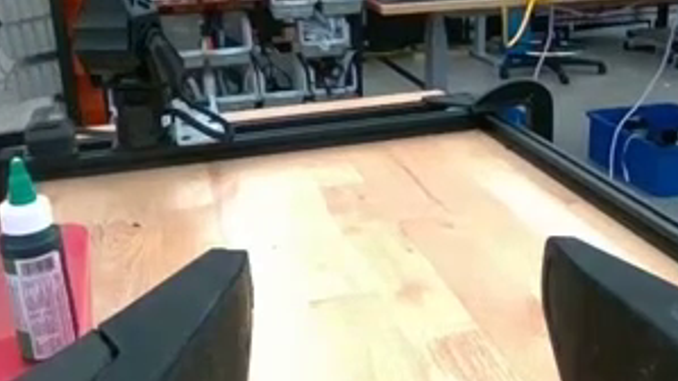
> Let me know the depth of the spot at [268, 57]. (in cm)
227.6
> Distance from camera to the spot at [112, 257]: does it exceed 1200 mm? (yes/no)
No
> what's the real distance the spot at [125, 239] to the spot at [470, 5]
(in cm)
183.4
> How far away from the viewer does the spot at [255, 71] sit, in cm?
228.1
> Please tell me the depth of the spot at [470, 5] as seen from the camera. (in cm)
222.0
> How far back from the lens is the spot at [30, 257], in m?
0.397
